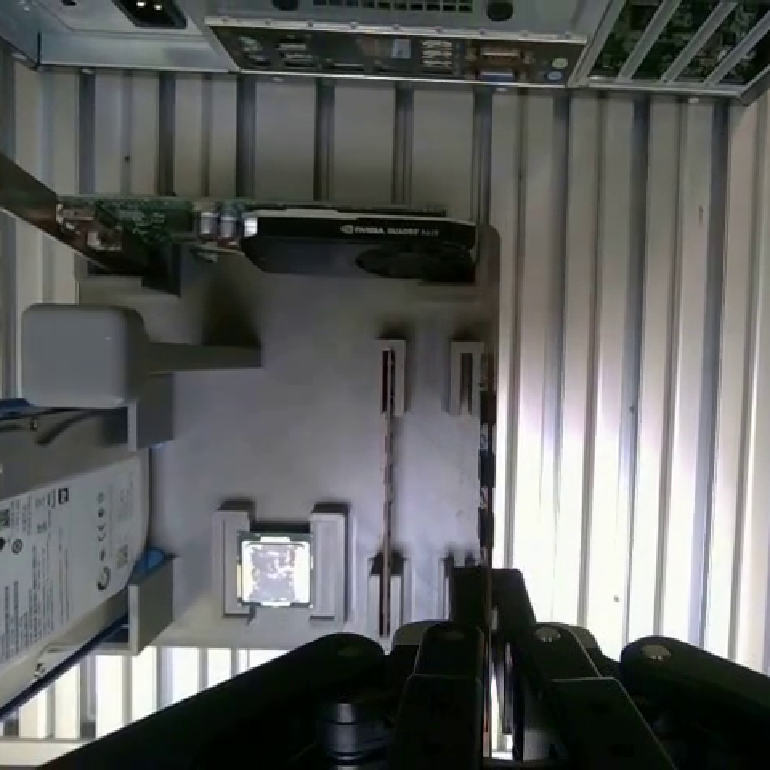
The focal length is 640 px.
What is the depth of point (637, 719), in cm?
8.5
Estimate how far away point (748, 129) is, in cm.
31.2
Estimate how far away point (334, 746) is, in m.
0.102
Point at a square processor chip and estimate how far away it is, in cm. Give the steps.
Location: (275, 562)
Opposite edges: (273, 607), (276, 535)
Span in pixels = sqrt((276 - 273)**2 + (607 - 535)**2) = 72 px
Physical span ~ 3.5 cm
Depth = focal length * physical span / span in pixels = 640 * 3.5 / 72 = 31.1 cm
